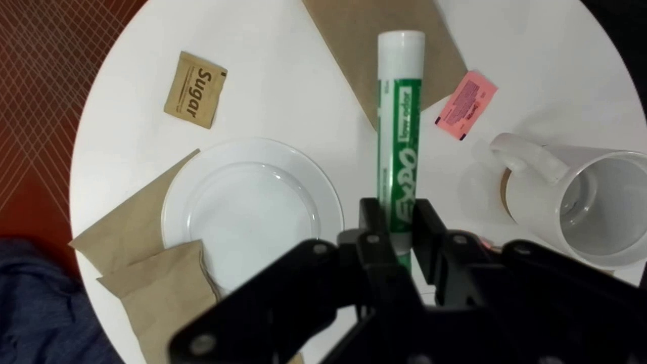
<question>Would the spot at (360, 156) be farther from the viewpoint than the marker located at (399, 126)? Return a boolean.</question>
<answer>true</answer>
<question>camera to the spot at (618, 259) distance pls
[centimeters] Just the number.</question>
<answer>27.9</answer>
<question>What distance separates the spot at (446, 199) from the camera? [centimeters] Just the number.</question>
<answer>38.1</answer>
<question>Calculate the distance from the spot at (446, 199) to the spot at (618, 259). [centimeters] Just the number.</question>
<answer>14.6</answer>
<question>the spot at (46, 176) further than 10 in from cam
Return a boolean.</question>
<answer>true</answer>
